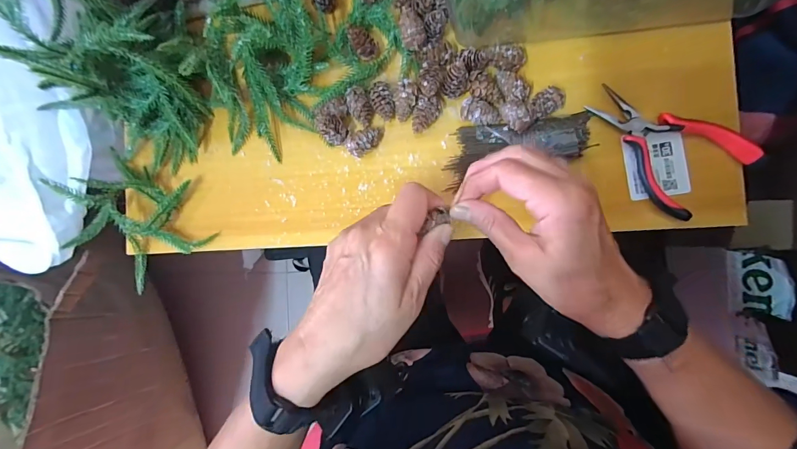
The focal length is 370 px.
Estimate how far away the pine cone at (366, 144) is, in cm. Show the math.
Edges: (345, 146), (384, 130)
Real size across the line of sight ≈ 4.0 cm
Size in the image = √((384 − 345)² + (146 − 130)²) = 42 px
Distance from the camera = focal length × real size / size in the image = 370 × 4.0 / 42 = 35.2 cm
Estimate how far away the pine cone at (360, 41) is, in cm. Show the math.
Edges: (351, 25), (373, 59)
Real size across the line of sight ≈ 3.8 cm
Size in the image = √((373 − 351)² + (59 − 25)²) = 40 px
Distance from the camera = focal length × real size / size in the image = 370 × 3.8 / 40 = 35.1 cm
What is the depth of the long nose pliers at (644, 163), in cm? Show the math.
Edges: (585, 106), (685, 221)
Real size across the line of sight ≈ 13.3 cm
Size in the image = √((685 − 585)² + (221 − 106)²) = 152 px
Distance from the camera = focal length × real size / size in the image = 370 × 13.3 / 152 = 32.4 cm
